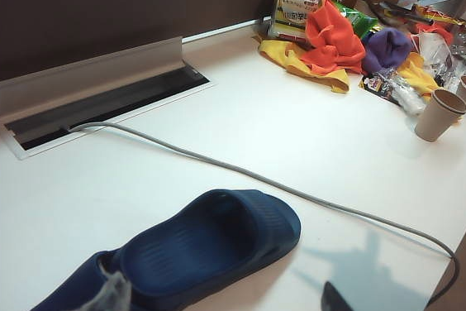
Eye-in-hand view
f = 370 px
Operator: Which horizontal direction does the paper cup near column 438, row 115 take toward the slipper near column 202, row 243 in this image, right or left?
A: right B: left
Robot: B
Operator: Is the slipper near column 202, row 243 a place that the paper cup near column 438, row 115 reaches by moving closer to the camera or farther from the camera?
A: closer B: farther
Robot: A
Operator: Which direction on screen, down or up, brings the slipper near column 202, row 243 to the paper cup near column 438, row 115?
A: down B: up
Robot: B
